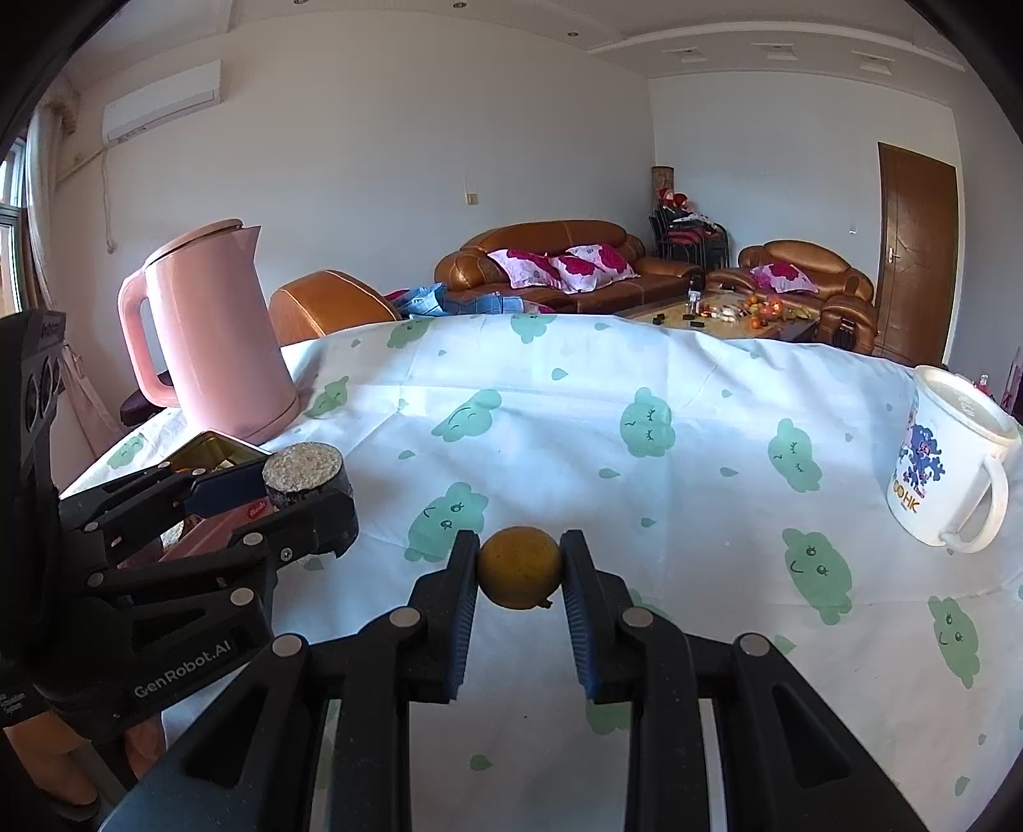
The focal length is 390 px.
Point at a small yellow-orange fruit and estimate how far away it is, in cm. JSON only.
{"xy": [518, 560], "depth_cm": 10.3}
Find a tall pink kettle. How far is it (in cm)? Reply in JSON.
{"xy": [218, 333], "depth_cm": 28.2}
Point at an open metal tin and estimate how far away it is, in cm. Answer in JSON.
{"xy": [211, 445], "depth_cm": 28.2}
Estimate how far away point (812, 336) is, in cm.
163.6
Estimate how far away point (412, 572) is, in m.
0.198
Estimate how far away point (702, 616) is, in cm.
15.5
